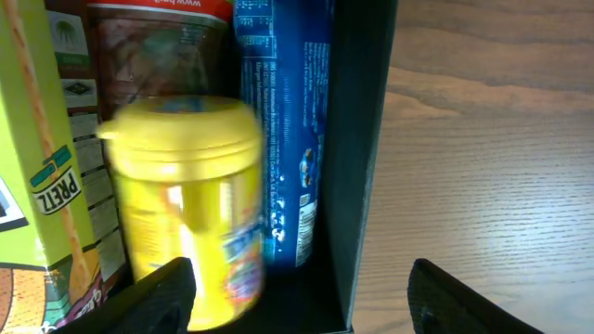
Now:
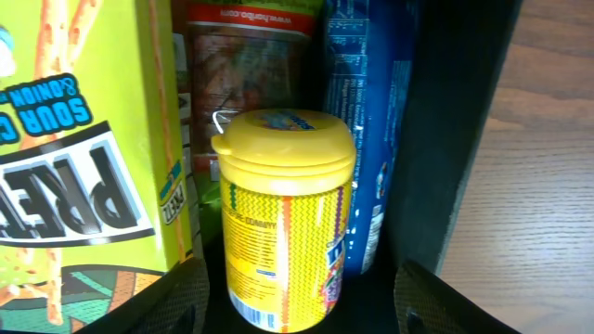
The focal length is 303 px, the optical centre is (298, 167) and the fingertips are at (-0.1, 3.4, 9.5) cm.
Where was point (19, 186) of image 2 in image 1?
out of view
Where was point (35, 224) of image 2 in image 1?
out of view
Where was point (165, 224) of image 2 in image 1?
[43, 214]
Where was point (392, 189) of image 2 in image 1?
[322, 178]
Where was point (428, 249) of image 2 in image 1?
[350, 236]
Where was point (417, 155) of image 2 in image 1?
[339, 140]
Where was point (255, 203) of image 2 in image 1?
[148, 192]
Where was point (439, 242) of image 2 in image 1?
[357, 227]
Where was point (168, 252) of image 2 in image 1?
[49, 245]
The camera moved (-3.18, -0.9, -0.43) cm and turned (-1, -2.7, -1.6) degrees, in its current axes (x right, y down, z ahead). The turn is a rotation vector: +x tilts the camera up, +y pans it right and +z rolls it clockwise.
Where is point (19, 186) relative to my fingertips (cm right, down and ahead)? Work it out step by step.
Same point in image 1: out of view, so can't triangulate
Depth by eye ≈ 9.5 cm
Right of the camera ≈ -9.0 cm
Down from the camera ≈ 0.6 cm
From the fingertips = (right, down, depth) - fingertips = (-9.0, 0.6, 9.5) - (-0.1, 3.4, 9.5) = (-8.9, -2.8, 0.0) cm
Between the fingers? no
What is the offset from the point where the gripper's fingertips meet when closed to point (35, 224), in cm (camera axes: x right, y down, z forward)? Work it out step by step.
Same point in image 1: out of view, so can't triangulate
Depth by eye ≈ 10.0 cm
Right of the camera = (x - centre x) * depth / focal length = (35 - 298) * 10.0 / 303 = -8.7 cm
Down from the camera = (y - centre y) * depth / focal length = (224 - 167) * 10.0 / 303 = 1.9 cm
From the fingertips = (right, down, depth) - fingertips = (-8.7, 1.9, 10.0) - (-0.1, 3.4, 9.5) = (-8.6, -1.5, 0.5) cm
Between the fingers? no
